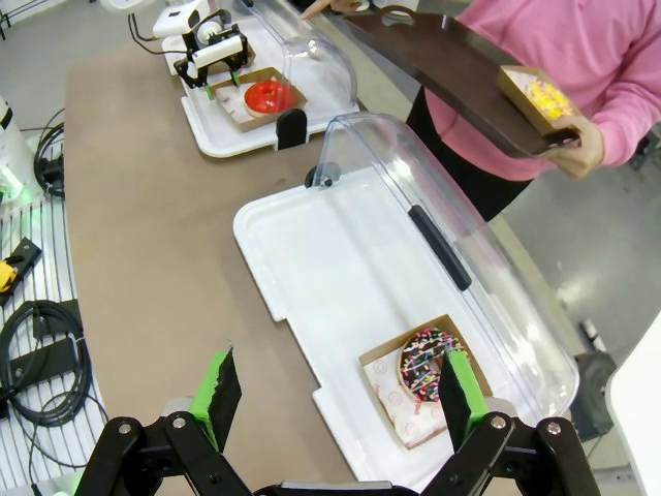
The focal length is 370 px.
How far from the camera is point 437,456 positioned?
0.41 meters

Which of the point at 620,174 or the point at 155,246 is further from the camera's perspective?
the point at 620,174

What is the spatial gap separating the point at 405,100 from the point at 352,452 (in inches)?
88.01

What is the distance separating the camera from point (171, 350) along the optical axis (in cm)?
43.8

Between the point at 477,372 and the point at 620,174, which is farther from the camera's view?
the point at 620,174

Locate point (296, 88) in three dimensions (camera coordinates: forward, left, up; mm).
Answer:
(683, 67, 330)

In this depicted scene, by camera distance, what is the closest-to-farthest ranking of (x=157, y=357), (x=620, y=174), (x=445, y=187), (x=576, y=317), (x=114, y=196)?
1. (x=445, y=187)
2. (x=157, y=357)
3. (x=114, y=196)
4. (x=576, y=317)
5. (x=620, y=174)

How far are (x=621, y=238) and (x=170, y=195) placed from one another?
2.72 metres

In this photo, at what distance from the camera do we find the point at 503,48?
0.52 meters

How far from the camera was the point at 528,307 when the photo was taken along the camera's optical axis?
341mm

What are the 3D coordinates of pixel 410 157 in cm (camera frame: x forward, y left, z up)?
(41.9, -9.3, 11.5)

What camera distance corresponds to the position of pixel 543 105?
37.4 cm

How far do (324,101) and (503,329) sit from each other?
55.2 cm

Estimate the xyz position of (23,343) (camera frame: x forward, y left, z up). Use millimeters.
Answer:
(513, 577, -164)

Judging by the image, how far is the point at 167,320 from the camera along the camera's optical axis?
456 millimetres

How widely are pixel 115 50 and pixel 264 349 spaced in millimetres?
830

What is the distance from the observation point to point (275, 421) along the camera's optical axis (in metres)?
0.42

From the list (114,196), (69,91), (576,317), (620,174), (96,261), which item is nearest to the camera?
(96,261)

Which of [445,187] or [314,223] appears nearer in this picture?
[445,187]

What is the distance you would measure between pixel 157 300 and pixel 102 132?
14.92 inches

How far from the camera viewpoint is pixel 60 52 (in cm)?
198.1

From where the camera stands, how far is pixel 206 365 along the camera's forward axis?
17.23 inches

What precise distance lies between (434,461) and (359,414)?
11.6 cm
